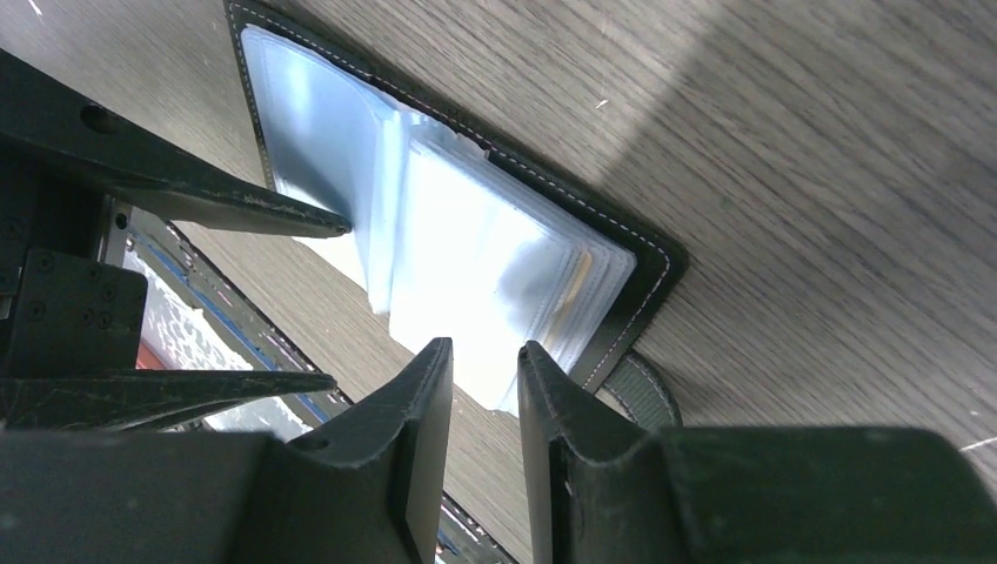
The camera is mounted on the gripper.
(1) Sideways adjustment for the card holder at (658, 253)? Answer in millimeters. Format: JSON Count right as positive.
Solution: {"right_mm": 43}
